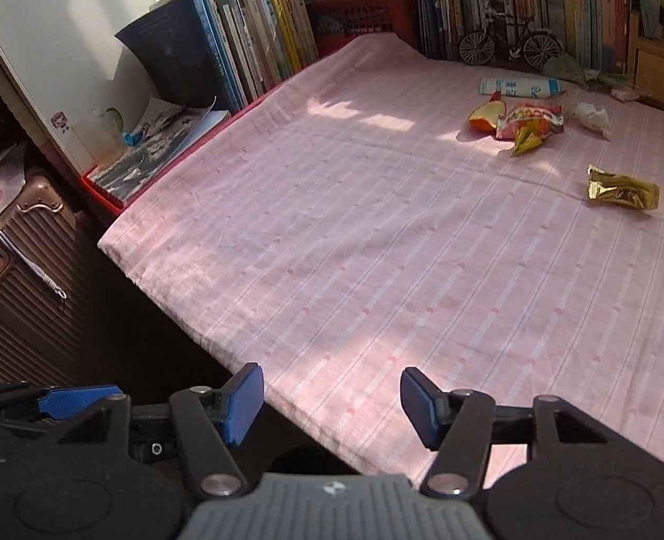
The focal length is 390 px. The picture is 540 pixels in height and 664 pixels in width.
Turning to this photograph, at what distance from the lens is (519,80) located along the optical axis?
468 millimetres

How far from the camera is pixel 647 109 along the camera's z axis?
38.0 centimetres

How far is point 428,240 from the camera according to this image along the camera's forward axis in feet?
1.113

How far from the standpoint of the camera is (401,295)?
1.025ft

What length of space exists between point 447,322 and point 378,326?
0.054 m

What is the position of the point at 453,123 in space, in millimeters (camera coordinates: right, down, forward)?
(150, -184, 446)

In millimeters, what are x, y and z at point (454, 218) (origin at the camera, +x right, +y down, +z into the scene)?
(112, -48, 345)

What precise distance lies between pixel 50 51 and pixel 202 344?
61.1 cm

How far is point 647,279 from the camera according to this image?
0.804 feet

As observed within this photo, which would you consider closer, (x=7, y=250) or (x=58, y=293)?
(x=7, y=250)

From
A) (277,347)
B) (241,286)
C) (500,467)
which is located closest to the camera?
(500,467)

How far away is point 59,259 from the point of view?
2.009ft

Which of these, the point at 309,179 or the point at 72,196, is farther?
the point at 72,196

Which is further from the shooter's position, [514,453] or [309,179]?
[309,179]

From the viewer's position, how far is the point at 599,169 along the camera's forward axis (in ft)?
1.011

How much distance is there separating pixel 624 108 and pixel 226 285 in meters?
0.565

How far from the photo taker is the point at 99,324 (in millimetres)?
723

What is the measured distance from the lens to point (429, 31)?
0.578 metres

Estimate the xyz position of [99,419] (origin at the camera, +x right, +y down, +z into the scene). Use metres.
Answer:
(-0.056, 0.035, 0.076)

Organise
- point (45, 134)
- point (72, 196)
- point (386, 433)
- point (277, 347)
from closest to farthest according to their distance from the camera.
point (386, 433)
point (277, 347)
point (45, 134)
point (72, 196)

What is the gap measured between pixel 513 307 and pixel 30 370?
86.8 cm

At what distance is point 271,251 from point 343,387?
0.558 feet

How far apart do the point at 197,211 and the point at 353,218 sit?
21.7cm
